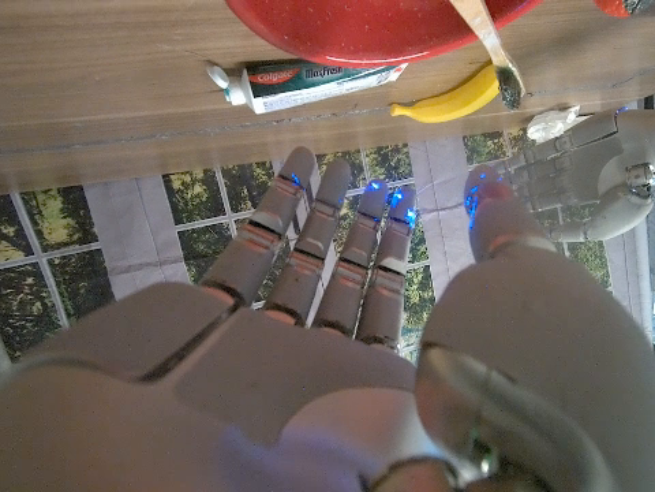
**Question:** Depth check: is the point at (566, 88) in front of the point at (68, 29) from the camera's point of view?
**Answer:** no

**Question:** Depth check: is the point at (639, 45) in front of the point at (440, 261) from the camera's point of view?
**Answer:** yes

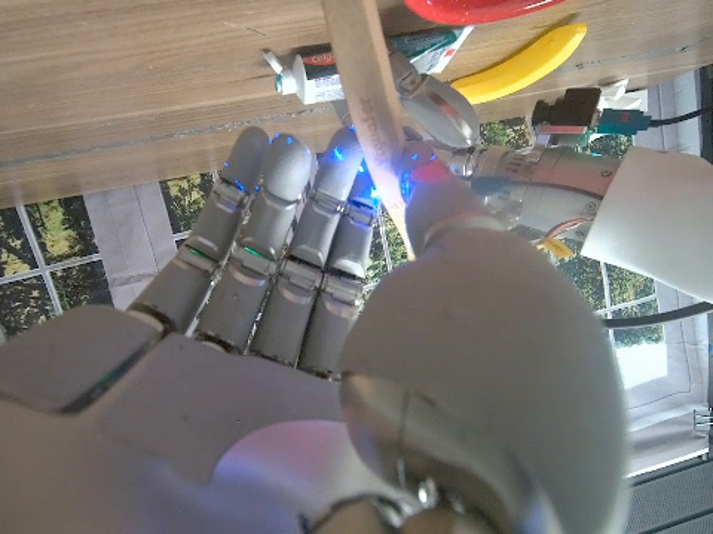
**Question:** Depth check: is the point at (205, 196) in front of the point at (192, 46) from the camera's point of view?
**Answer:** no

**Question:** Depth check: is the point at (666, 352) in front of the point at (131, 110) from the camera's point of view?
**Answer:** no

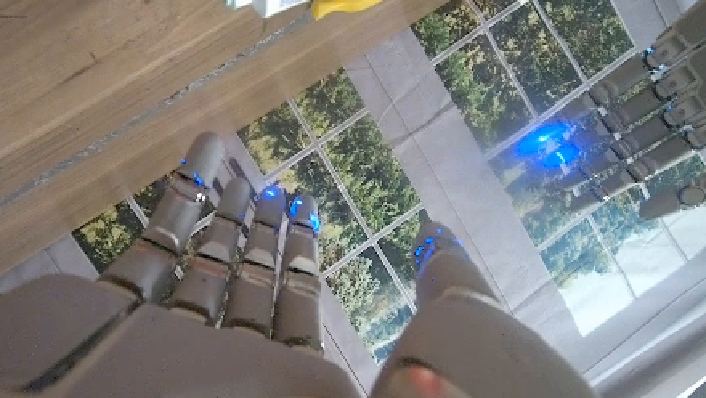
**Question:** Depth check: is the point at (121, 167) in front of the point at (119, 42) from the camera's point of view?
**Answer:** no

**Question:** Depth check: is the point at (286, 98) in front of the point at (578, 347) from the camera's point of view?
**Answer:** yes

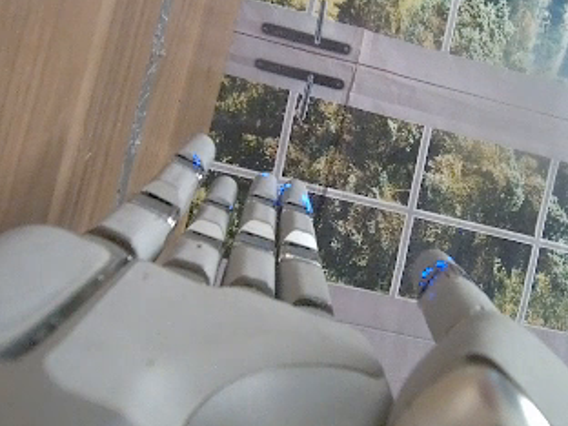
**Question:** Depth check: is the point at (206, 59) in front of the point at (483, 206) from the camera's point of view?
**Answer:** yes

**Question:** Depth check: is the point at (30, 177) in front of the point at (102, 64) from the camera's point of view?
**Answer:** yes

